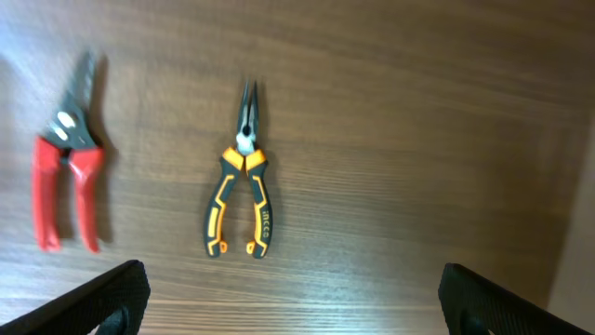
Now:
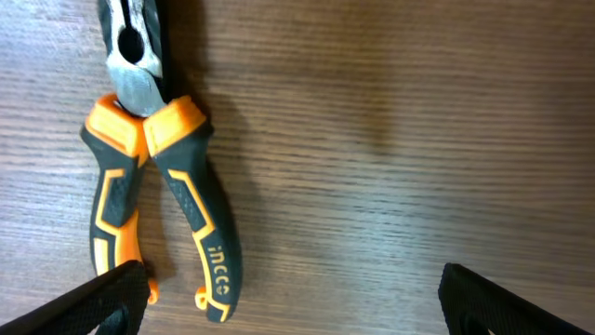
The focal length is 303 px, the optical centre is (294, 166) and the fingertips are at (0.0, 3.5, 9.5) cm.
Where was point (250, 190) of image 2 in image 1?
[277, 192]
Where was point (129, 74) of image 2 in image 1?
[244, 140]
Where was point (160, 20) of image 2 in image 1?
[258, 123]
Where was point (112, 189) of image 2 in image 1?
[226, 184]
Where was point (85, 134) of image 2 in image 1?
[221, 159]
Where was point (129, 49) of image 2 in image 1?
[245, 132]
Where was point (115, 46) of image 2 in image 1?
[241, 131]
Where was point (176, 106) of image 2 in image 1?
[258, 152]
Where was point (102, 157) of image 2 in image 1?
[226, 169]
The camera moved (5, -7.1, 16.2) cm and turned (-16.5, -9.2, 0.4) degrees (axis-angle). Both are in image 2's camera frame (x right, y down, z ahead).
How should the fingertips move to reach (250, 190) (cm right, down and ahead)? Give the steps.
Match in image 1: (277, 192)
Lens distortion: small
With the camera's turn undone = (277, 192) rotated by (16.5, 9.2, -0.4) degrees = (326, 104)
Shift in y = 104 − 190 = -86 px
Pixels from centre = 104 − 166 = -62 px
Depth = (focal length × move down − pixels from centre × move ahead) ÷ shift = (303 × (-7.1) − (-62) × 16.2) ÷ (-86) = (-2151.3 − (-1004.4)) ÷ (-86) = -1146.9 ÷ (-86) = 13.3 cm
Right of the camera = (x − centre x) × depth ÷ focal length = (250 − 294) × 13.3 ÷ 303 = -1.9 cm
Down from the camera = (y − centre y) × depth ÷ focal length = (190 − 166) × 13.3 ÷ 303 = 1.1 cm
Offset = (right, down, depth) − fingertips = (-1.9, 1.1, 13.3) − (0.0, 3.5, 9.5) = (-1.9, -2.4, 3.8) cm
Between the fingers? no
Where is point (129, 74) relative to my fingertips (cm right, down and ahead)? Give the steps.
Match in image 1: (244, 140)
Lens distortion: small
With the camera's turn undone = (244, 140) rotated by (16.5, 9.2, -0.4) degrees = (291, 48)
Shift in x = 291 − 129 = 162 px
Pixels from centre = 291 − 294 = -3 px
Depth = (focal length × move right − pixels from centre × move ahead) ÷ shift = (303 × 5 − (-3) × 16.2) ÷ 162 = (1515 − (-48.6)) ÷ 162 = 1563.6 ÷ 162 = 9.7 cm
Right of the camera = (x − centre x) × depth ÷ focal length = (129 − 294) × 9.7 ÷ 303 = -5.3 cm
Down from the camera = (y − centre y) × depth ÷ focal length = (74 − 166) × 9.7 ÷ 303 = -2.9 cm
Offset = (right, down, depth) − fingertips = (-5.3, -2.9, 9.7) − (0.0, 3.5, 9.5) = (-5.3, -6.4, 0.2) cm
Between the fingers? no
